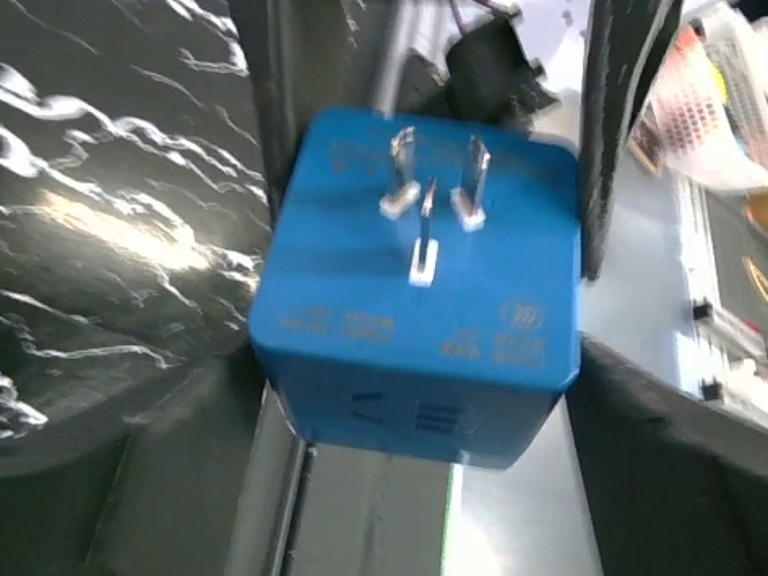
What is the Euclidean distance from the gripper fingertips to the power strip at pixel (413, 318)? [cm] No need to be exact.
3 cm
